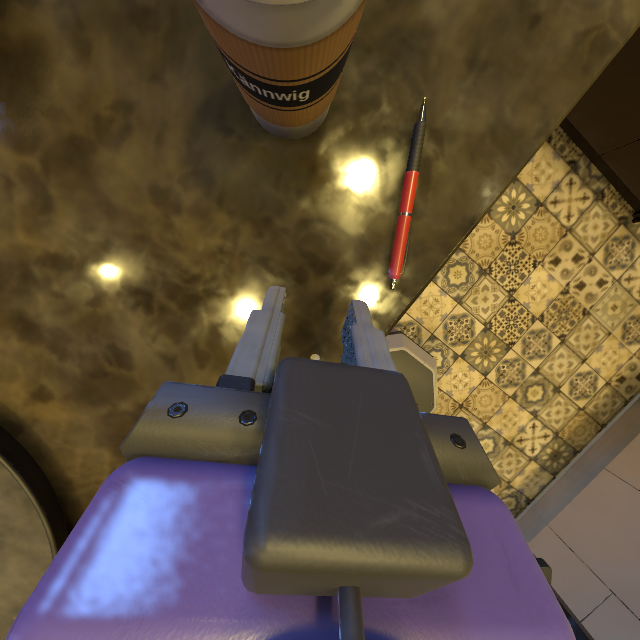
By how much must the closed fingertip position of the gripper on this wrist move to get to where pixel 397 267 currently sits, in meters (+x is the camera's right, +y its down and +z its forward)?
(0.065, -0.037, 0.037)

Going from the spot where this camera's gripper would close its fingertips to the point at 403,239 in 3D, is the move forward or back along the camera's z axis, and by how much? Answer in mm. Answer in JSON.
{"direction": "forward", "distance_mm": 34}

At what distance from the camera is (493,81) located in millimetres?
185

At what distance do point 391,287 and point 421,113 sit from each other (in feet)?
0.419

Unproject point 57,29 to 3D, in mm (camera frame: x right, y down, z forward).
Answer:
(-176, -195, 163)

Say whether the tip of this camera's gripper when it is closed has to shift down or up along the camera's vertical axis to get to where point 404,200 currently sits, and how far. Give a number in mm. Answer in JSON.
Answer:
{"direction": "up", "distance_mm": 87}

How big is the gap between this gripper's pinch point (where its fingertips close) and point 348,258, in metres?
0.068

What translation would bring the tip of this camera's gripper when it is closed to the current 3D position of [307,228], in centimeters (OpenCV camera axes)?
(-0.7, -6.8, 3.7)

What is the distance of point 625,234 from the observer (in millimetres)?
1222

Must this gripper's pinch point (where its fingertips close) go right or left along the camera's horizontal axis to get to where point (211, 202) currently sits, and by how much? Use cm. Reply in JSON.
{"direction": "left", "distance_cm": 8.1}

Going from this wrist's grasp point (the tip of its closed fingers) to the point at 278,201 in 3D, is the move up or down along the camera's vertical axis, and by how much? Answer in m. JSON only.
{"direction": "up", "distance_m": 0.087}

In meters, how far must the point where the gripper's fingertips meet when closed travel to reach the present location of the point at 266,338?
0.057

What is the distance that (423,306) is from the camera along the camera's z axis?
4.012ft

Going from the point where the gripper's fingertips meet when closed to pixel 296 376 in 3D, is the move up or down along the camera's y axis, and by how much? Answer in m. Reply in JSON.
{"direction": "down", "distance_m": 0.017}

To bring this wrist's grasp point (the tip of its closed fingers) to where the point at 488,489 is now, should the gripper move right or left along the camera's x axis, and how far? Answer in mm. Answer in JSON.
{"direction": "right", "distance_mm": 49}

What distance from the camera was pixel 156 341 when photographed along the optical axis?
0.204 metres

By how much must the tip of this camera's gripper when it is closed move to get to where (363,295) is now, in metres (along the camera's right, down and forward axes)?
(0.040, -0.015, 0.050)

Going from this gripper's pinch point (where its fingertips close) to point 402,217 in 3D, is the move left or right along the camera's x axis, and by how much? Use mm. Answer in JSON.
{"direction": "right", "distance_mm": 67}
